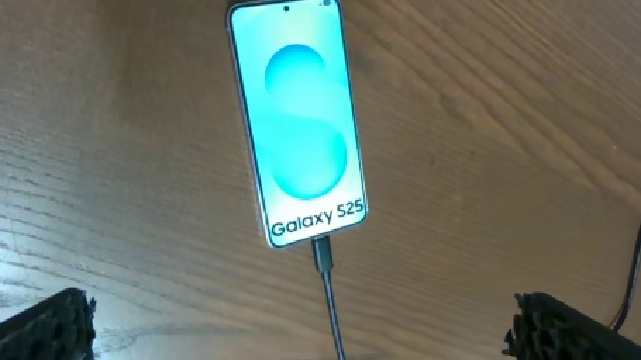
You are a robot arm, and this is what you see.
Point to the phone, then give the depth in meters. column 299, row 121, 0.27m
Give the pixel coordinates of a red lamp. not in view
